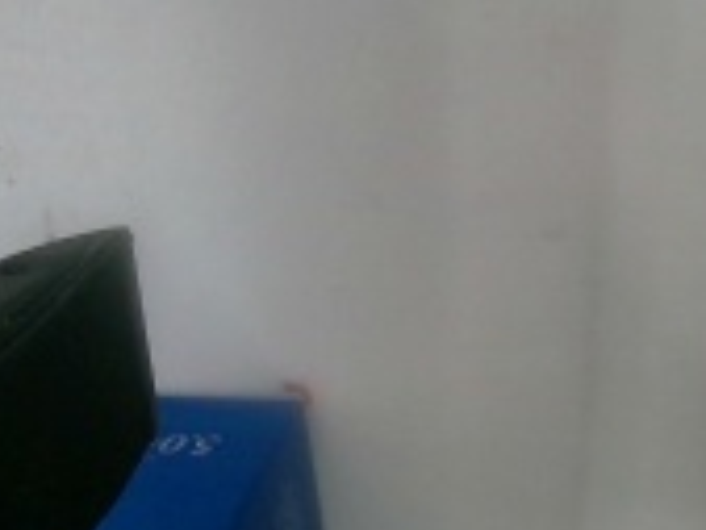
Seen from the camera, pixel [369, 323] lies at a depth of 29.2 cm.
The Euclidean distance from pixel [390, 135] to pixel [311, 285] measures 5.6 cm.
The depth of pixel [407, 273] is 28.2 cm.
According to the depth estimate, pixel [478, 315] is 28.2 cm from the camera.
